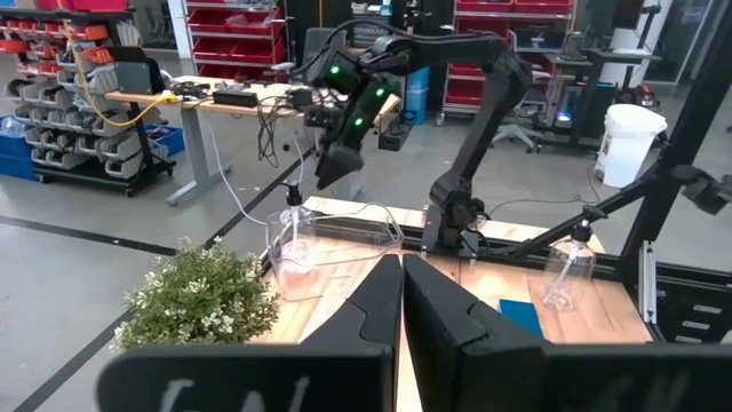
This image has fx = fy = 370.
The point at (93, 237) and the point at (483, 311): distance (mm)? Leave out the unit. 2866
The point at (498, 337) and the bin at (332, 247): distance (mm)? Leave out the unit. 794
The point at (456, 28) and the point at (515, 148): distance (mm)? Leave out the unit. 1476
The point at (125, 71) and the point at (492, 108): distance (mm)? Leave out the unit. 2536
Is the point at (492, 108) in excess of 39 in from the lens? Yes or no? No
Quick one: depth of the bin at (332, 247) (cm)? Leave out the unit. 84.5
